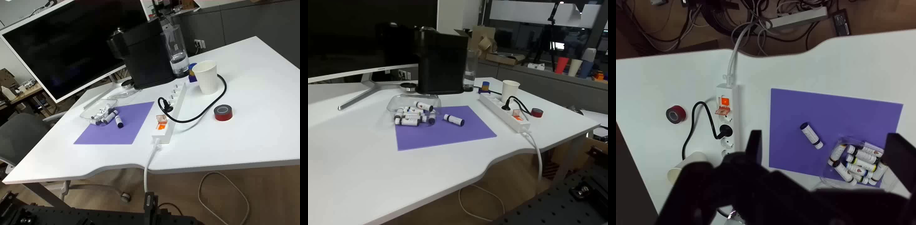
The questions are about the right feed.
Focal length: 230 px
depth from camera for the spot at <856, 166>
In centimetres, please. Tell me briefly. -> Approximately 60 cm.
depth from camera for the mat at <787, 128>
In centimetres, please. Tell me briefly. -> Approximately 64 cm.
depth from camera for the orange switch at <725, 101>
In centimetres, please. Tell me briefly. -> Approximately 63 cm.
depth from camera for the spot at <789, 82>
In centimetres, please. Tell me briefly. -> Approximately 58 cm.
